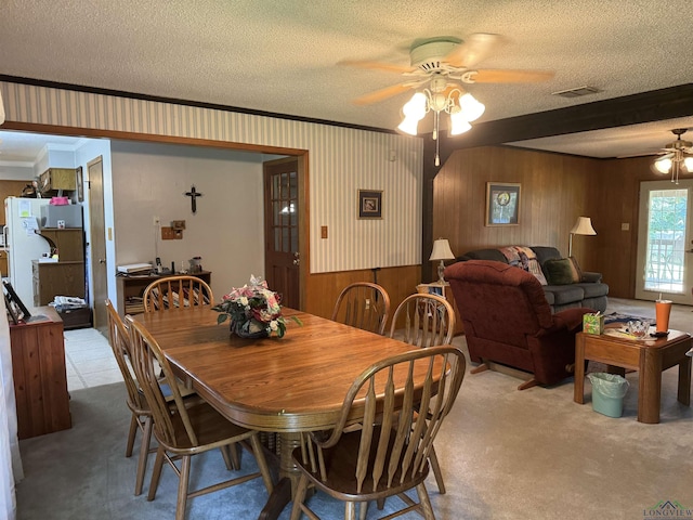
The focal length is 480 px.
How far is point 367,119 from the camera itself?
4.64 metres

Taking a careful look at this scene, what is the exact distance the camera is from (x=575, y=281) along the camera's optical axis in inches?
247

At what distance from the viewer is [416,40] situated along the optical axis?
254 centimetres

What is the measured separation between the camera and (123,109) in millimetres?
3605

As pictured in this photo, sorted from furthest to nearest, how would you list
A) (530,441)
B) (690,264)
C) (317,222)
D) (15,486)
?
1. (690,264)
2. (317,222)
3. (530,441)
4. (15,486)

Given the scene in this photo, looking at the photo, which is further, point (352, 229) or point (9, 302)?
point (352, 229)

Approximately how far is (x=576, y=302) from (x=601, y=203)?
10.4 ft

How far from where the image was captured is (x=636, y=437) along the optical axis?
9.67 ft

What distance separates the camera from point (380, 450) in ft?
5.14

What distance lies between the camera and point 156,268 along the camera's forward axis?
5117 millimetres

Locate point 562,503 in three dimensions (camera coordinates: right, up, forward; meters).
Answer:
(1.01, -1.14, 2.27)

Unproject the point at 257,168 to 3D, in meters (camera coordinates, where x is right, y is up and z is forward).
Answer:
(-1.09, 1.12, 5.92)

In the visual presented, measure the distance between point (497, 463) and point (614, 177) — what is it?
22.6 feet

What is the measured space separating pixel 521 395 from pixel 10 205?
252 inches

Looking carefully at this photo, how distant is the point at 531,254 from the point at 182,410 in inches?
219

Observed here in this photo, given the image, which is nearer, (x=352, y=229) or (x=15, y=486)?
(x=15, y=486)

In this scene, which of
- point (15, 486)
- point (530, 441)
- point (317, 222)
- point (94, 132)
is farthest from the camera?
point (317, 222)

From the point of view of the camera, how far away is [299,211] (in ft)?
15.5

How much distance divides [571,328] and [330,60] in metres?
2.67

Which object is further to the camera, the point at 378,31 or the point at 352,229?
the point at 352,229

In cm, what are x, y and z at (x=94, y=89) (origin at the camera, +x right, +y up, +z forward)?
(-181, 122, 346)

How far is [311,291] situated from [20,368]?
8.01ft

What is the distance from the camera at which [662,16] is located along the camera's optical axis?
7.35 feet
